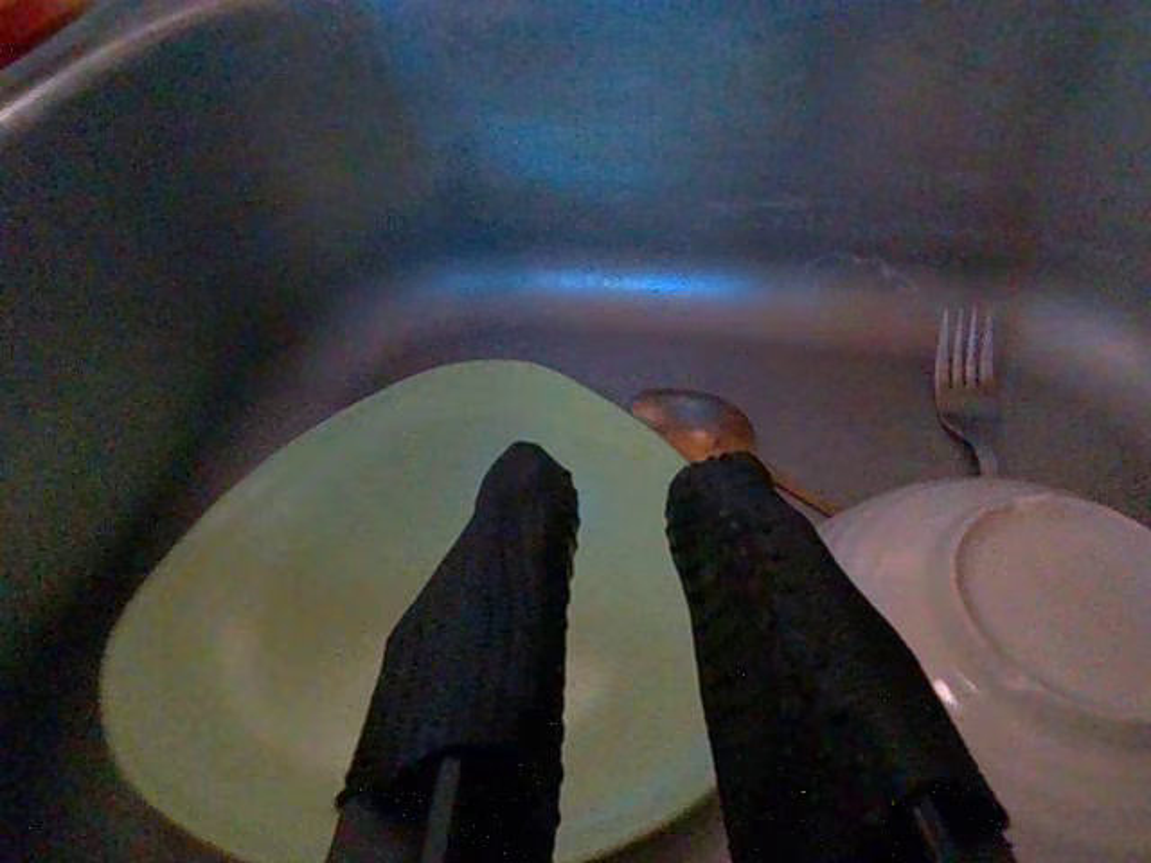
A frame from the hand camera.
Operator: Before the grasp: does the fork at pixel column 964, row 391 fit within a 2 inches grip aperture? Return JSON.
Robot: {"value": true}
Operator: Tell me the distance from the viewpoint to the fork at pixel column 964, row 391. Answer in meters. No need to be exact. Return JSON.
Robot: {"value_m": 0.32}
